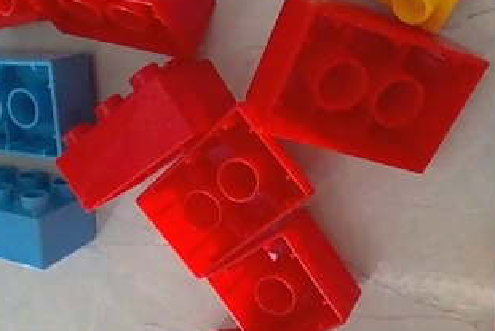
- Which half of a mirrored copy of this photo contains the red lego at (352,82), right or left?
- Left
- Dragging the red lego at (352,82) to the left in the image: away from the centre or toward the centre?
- Toward the centre
